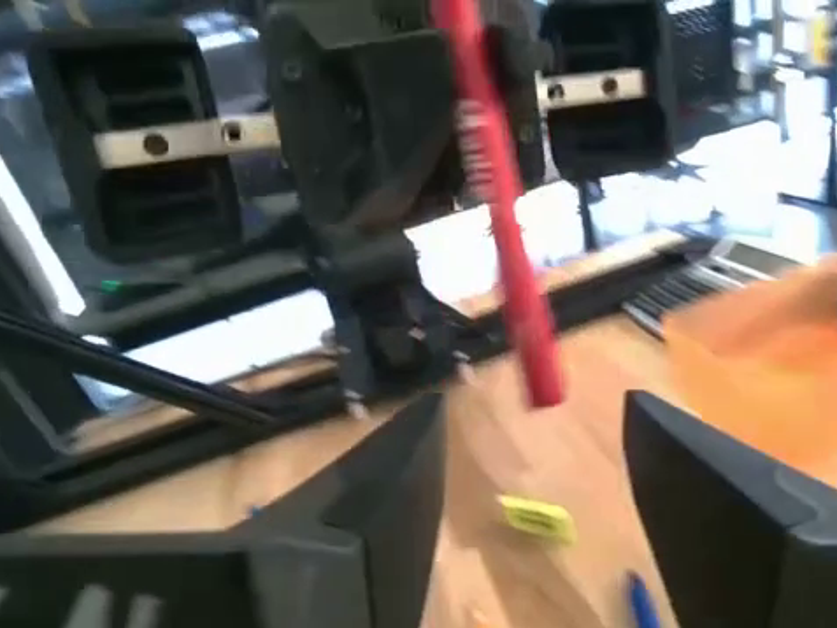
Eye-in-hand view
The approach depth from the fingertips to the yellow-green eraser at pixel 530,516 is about 7.4 in.
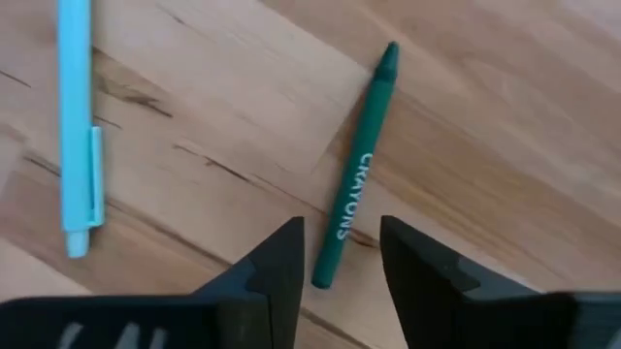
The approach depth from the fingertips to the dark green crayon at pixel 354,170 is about 0.4 in.
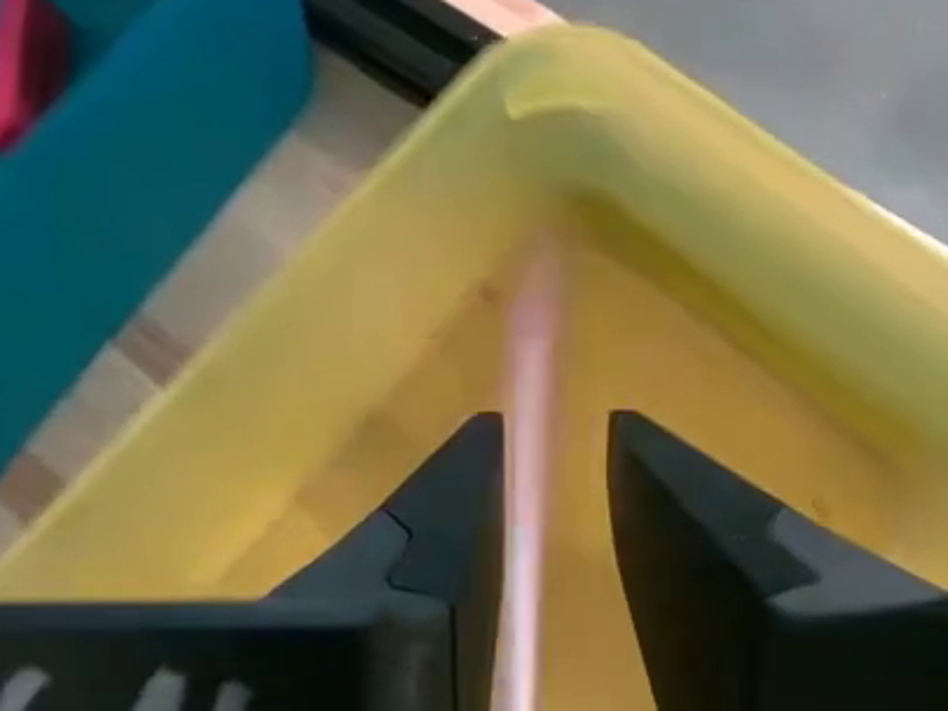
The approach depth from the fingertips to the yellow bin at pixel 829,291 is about 1.4 in.
